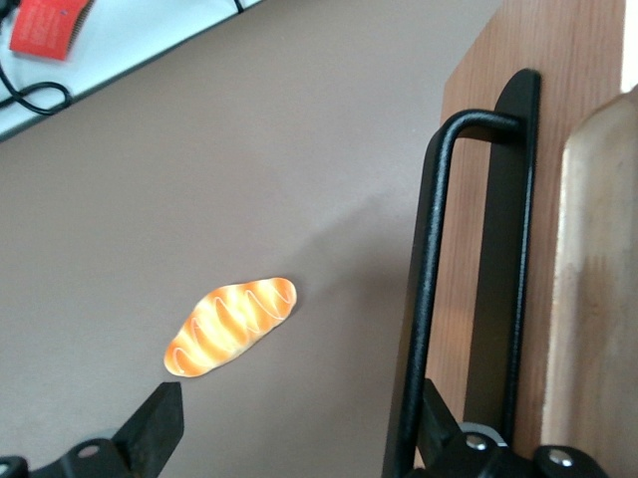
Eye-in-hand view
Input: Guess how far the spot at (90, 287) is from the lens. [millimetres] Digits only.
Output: 372
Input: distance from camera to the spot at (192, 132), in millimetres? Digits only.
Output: 402
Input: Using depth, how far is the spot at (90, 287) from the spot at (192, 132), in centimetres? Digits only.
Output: 18.4
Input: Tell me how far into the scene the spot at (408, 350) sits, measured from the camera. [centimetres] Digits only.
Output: 12.8
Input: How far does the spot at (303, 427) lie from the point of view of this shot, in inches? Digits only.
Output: 14.6
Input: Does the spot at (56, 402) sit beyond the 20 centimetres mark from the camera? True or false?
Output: True.
